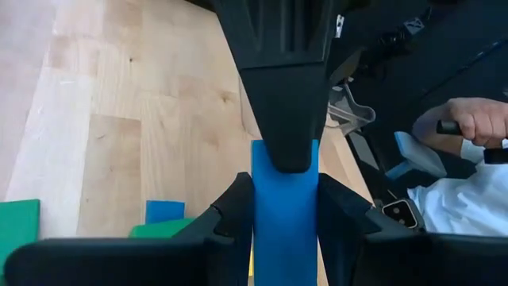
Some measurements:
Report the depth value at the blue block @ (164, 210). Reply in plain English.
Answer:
The depth of the blue block @ (164, 210) is 225 mm.
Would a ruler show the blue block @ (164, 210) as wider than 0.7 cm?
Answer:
Yes
